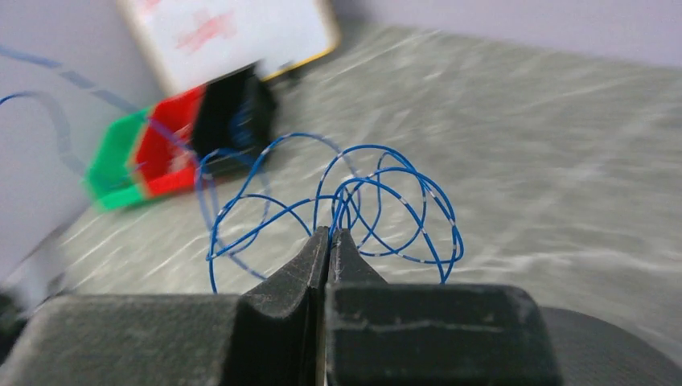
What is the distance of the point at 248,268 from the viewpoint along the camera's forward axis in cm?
46.9

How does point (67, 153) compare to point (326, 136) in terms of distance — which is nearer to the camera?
point (326, 136)

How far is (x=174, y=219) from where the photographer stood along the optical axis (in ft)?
1.929

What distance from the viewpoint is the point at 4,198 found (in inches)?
25.76

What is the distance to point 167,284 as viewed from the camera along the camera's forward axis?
518mm

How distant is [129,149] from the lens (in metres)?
0.711

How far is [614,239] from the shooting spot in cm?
31.3

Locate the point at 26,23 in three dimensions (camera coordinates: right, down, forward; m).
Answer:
(-0.535, -0.280, 0.579)

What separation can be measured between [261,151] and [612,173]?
17.28 inches

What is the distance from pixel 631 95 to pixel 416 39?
1.017ft

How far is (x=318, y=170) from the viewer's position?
0.508 m

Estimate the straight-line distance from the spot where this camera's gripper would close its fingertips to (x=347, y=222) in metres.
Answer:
0.278

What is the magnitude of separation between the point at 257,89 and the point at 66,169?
46.6 cm

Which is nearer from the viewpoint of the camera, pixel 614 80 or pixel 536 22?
pixel 614 80

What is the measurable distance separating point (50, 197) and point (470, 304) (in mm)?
908

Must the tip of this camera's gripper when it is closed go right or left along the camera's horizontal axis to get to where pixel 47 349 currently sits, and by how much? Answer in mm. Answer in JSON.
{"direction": "left", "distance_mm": 20}

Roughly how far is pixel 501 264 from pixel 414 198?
123 mm

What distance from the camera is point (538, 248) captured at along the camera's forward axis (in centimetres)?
33.6

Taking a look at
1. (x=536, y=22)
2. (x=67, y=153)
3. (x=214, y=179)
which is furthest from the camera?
(x=67, y=153)

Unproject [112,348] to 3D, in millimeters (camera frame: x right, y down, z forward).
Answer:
(-21, 14, 30)

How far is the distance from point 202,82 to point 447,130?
48.3cm

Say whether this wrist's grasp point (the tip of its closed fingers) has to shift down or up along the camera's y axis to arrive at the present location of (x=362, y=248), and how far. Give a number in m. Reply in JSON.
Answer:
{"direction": "down", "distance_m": 0.049}

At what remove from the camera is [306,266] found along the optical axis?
0.098 metres

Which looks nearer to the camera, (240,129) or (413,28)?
(413,28)

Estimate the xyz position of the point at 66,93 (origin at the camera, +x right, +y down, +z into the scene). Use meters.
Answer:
(-0.529, -0.184, 0.649)

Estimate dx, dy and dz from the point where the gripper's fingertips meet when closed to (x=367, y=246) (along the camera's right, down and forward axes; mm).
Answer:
(30, 46, 264)

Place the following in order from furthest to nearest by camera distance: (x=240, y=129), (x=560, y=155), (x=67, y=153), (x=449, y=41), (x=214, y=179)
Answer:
(x=67, y=153)
(x=240, y=129)
(x=214, y=179)
(x=449, y=41)
(x=560, y=155)
